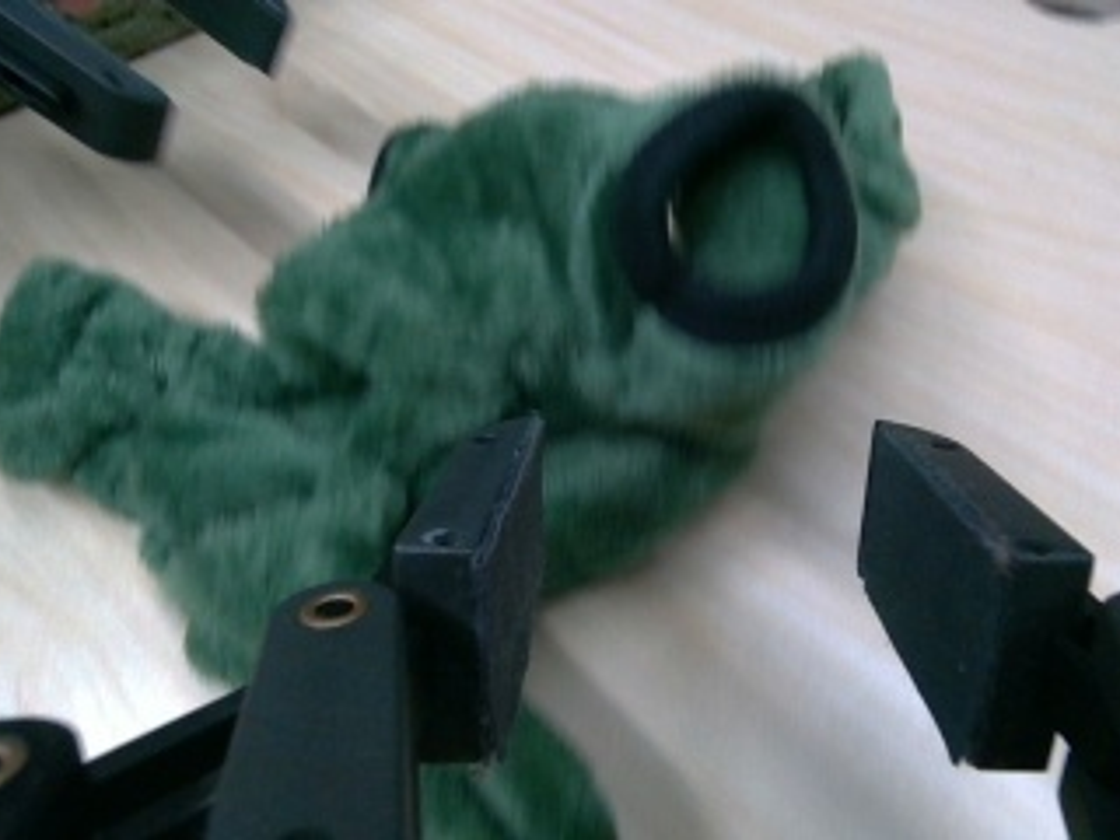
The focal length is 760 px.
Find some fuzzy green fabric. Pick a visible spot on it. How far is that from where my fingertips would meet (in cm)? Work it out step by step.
Where the fingertips would meet: at (689, 464), depth: about 11.2 cm
Fuzzy green fabric: at (453, 313), depth: about 16.9 cm
Forward = object depth - fingertip depth = 16.9 - 11.2 = 5.7 cm
Right of the fingertips: about -4.8 cm
Down from the fingertips: about -3.0 cm
Distance = sqrt(forward^2 + right^2 + down^2) = sqrt(5.7^2 + (-4.8)^2 + (-3.0)^2) = 8.0 cm
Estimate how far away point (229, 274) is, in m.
0.256
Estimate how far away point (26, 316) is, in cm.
20.3
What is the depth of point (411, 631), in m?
0.070
